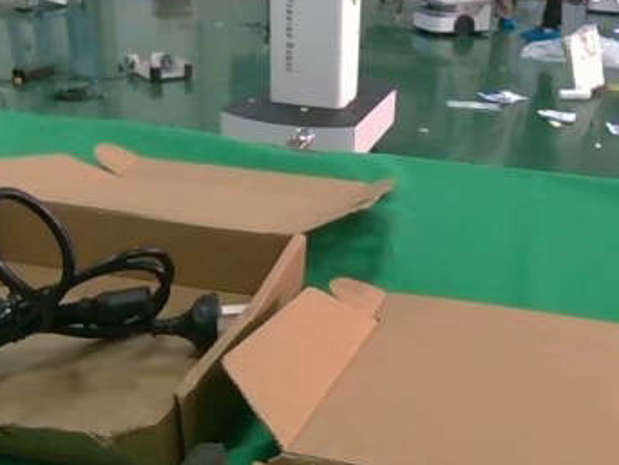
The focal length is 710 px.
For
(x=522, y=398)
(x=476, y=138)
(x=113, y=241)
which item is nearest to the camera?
(x=522, y=398)

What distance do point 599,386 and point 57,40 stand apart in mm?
5025

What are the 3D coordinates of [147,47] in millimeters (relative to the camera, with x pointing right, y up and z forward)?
(-1040, 1205, 4725)

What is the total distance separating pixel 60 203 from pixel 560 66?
4.428 meters

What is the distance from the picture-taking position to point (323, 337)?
0.407 m

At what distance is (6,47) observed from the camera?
4.699m

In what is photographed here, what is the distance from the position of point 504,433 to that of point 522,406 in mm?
31

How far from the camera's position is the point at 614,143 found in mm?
3144

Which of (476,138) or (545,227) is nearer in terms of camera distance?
(545,227)

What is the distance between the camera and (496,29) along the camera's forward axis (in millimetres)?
5289

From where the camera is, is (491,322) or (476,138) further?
(476,138)

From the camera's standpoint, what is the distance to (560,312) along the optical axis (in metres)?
0.497

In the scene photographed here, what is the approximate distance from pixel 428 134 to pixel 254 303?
115.58 inches

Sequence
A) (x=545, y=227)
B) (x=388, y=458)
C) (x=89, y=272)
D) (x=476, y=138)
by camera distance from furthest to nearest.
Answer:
1. (x=476, y=138)
2. (x=545, y=227)
3. (x=89, y=272)
4. (x=388, y=458)

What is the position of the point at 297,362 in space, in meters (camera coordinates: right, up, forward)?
(-0.005, -0.065, 0.371)

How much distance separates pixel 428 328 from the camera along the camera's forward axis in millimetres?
452

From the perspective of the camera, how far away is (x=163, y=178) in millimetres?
688

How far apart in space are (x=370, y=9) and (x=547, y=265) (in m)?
5.860

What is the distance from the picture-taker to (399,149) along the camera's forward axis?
308.1cm

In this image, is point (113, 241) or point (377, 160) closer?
point (113, 241)

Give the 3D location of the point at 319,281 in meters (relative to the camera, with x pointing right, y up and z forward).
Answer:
(0.009, -0.036, 0.542)

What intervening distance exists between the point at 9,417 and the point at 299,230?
203 millimetres

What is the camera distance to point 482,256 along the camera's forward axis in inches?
22.39
